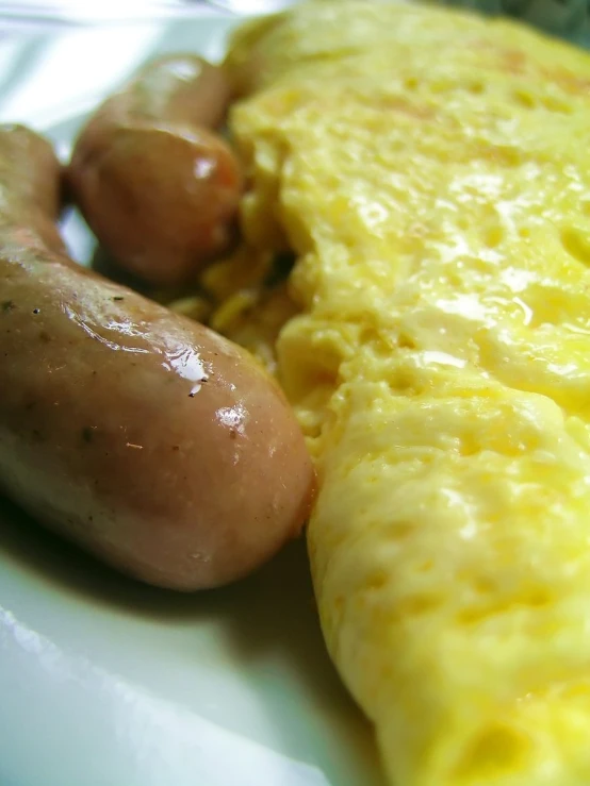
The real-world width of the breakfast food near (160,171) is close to three centimetres.
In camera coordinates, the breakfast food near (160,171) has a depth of twenty-one centimetres.
